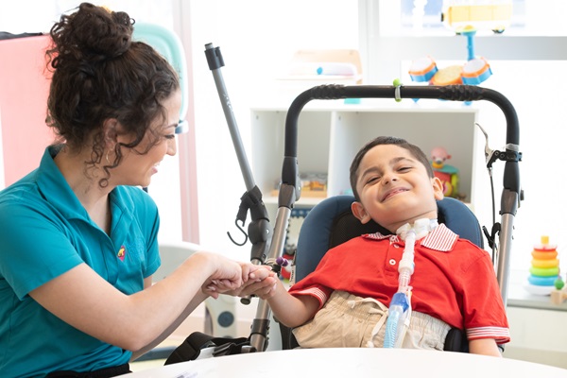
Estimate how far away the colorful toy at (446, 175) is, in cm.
291.0
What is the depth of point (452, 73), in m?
2.836
